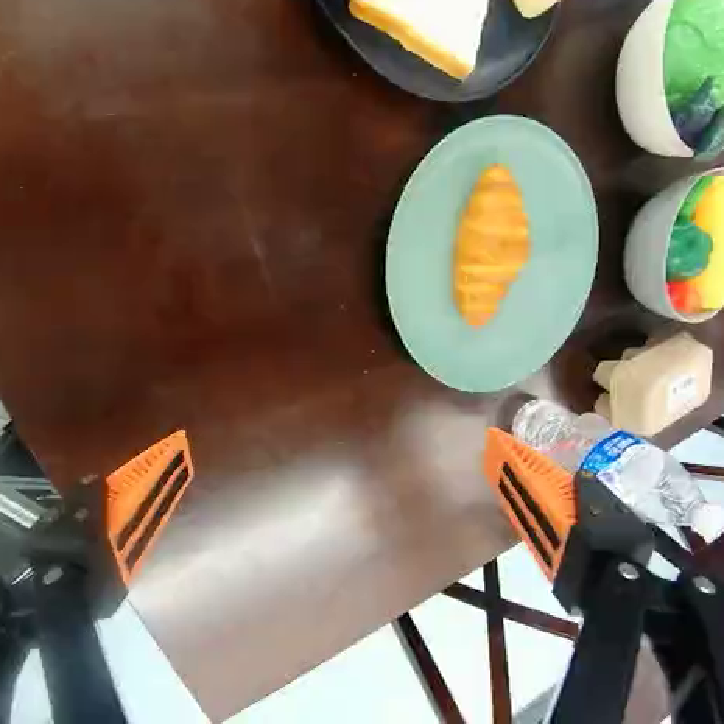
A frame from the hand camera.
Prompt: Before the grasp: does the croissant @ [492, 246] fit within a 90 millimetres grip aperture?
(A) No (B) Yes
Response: B

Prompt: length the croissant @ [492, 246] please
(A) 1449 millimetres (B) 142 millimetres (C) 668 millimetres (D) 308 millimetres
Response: B

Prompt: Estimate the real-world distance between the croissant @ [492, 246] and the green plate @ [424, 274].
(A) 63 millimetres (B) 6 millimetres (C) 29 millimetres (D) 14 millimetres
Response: A

